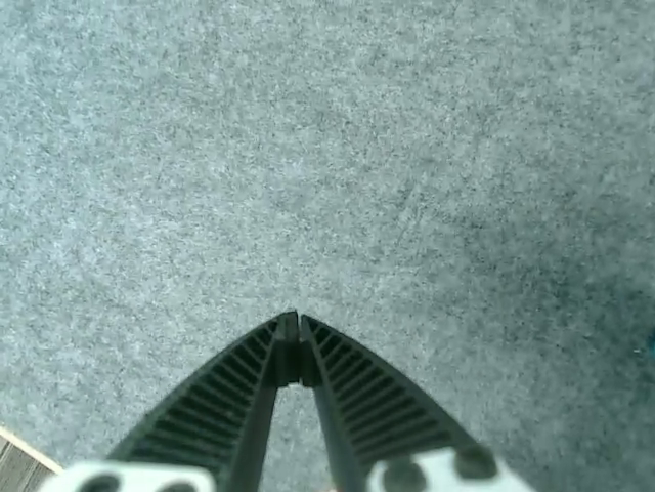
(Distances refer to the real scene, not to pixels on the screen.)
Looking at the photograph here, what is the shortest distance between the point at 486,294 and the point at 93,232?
23.6cm

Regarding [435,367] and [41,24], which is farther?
[41,24]

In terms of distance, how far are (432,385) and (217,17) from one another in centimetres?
25.3

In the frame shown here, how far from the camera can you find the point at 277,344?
119mm

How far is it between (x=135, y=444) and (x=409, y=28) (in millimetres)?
265

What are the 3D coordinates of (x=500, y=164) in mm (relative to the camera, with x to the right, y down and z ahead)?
(99, -46, 263)

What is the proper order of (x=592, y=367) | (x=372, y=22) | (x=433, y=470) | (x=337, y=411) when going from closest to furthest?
(x=433, y=470) → (x=337, y=411) → (x=592, y=367) → (x=372, y=22)

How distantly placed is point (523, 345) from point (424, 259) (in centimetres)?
7.1

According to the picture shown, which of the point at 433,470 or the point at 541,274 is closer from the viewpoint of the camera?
the point at 433,470

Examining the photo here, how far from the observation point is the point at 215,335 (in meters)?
0.272

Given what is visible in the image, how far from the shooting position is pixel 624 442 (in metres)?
0.248

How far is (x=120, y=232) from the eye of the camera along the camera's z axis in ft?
0.925

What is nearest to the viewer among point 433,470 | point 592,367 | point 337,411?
point 433,470

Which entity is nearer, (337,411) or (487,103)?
(337,411)

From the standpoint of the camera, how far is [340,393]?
0.099 m

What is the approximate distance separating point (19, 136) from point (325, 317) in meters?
0.223

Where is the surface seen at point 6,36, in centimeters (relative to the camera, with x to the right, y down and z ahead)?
(-20.7, -13.6, 29.7)

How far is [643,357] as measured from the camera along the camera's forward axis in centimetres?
25.0

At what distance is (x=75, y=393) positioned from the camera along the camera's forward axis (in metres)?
0.277

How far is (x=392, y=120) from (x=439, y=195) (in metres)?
0.052

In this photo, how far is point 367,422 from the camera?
0.293ft

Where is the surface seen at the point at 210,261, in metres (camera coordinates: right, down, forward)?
(-0.069, 0.009, 0.276)

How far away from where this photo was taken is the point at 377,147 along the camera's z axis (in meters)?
0.271
